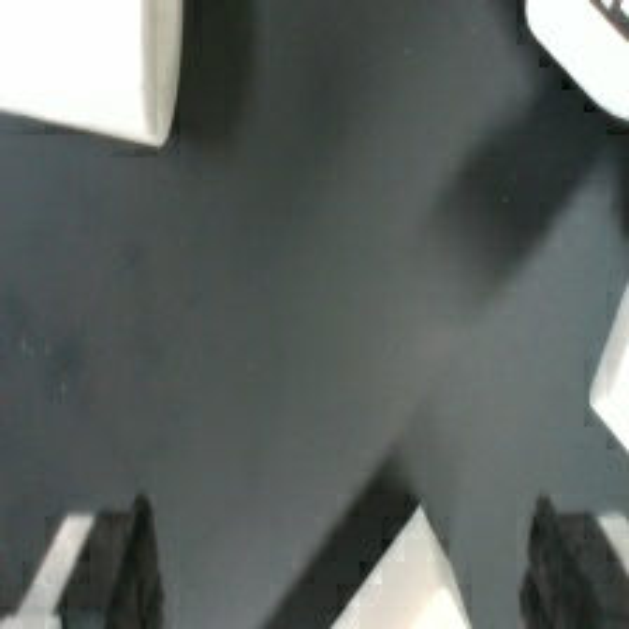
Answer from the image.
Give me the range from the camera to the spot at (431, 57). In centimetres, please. ~15 centimetres
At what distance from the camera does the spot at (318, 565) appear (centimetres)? ~18 centimetres
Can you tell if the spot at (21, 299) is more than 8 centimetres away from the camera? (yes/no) yes
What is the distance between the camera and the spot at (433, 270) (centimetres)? ~16 centimetres
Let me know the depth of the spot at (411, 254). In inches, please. ~6 inches
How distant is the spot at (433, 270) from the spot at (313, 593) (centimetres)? ~9 centimetres
